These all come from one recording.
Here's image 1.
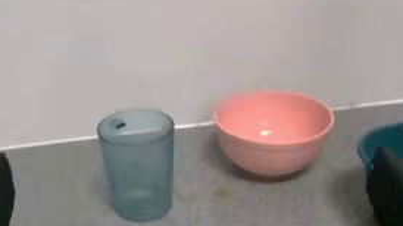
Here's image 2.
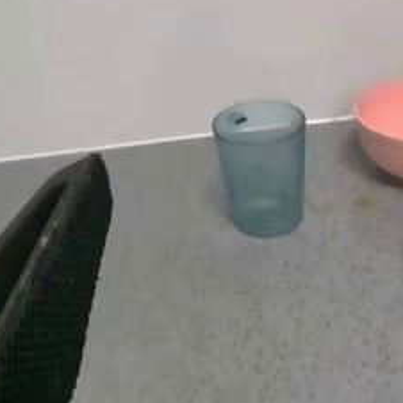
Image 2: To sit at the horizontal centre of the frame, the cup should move left.
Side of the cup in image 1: left.
